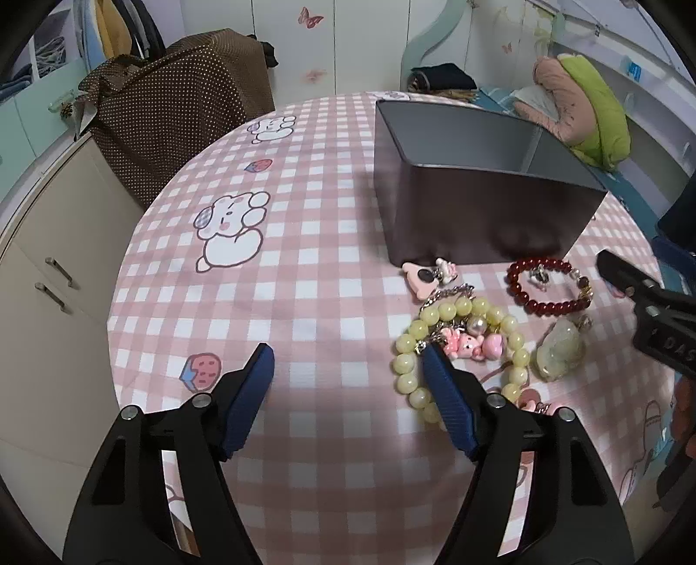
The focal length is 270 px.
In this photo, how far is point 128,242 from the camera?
2.141 feet

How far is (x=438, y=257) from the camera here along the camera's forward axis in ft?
0.497

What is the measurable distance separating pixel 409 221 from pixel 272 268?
0.084 meters

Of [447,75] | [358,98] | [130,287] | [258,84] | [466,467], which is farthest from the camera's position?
[447,75]

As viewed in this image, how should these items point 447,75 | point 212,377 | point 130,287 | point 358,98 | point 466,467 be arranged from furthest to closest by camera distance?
point 447,75 > point 358,98 > point 130,287 > point 212,377 > point 466,467

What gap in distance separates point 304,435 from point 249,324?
6.4 cm

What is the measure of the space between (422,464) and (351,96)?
442 millimetres

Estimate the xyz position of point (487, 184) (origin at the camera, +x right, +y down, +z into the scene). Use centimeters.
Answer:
(6.6, -4.4, 10.8)

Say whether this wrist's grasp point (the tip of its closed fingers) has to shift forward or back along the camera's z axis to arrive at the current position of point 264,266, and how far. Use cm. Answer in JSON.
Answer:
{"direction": "forward", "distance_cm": 2.6}

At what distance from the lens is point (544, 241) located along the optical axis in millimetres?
139

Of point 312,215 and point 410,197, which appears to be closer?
point 410,197

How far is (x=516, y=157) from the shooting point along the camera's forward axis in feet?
0.598

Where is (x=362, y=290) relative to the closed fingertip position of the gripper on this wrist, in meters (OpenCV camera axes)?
(0.008, -0.028, 0.015)

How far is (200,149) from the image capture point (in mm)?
609

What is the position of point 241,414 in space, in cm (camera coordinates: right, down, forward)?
(-3.6, 4.5, 7.6)

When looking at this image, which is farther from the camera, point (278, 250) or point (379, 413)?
point (278, 250)

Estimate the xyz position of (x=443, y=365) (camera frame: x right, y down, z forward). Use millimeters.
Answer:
(37, 34, 96)

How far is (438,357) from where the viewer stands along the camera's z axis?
0.102 m

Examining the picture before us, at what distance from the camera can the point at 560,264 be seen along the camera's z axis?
0.146m

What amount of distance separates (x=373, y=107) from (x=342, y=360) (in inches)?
13.22

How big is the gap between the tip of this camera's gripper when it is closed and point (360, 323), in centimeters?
1.4

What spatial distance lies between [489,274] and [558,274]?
0.206 ft

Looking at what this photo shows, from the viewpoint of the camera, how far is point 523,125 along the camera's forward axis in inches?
6.12

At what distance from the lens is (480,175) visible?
104 mm

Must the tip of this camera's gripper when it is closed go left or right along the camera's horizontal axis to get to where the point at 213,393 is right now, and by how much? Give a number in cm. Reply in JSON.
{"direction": "left", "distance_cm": 4.6}

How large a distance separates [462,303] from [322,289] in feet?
0.248

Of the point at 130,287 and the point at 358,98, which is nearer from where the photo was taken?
the point at 130,287
